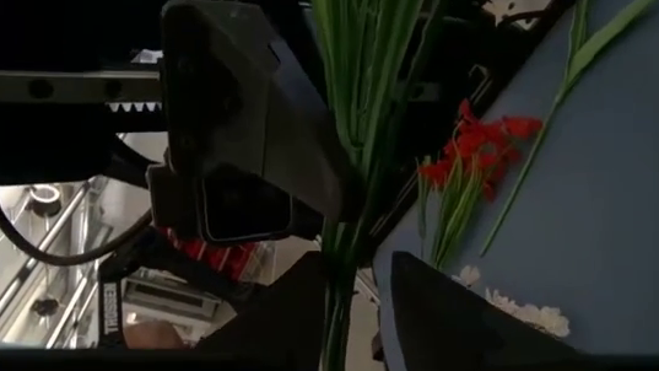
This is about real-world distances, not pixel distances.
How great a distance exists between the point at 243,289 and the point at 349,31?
74.0 centimetres

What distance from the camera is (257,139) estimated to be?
0.115 m

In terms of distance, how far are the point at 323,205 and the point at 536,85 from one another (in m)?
0.431

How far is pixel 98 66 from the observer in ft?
0.447

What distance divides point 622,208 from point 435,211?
25.0cm

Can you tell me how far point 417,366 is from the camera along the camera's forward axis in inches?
3.22

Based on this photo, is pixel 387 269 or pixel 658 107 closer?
pixel 658 107

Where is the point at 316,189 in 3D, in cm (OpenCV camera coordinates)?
(-0.3, 0.1, 9.6)

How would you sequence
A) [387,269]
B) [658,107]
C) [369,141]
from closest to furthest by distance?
[369,141] < [658,107] < [387,269]

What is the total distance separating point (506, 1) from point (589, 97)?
178 millimetres

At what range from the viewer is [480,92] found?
0.514 meters

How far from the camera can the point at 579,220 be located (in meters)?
0.340

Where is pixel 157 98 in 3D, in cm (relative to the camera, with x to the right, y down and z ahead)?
(-6.0, -3.0, 13.8)

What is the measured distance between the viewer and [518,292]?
372mm

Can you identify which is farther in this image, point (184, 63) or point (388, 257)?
point (388, 257)

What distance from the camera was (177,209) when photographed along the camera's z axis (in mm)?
181

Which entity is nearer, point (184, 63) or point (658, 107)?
point (184, 63)

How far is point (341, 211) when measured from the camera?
8.9cm

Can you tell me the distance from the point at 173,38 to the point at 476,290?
398mm

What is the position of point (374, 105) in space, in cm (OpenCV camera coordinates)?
(1.1, -1.9, 9.6)

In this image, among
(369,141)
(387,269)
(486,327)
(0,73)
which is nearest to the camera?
(486,327)

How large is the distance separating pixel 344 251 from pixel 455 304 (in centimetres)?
3.3

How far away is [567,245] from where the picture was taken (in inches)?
13.43
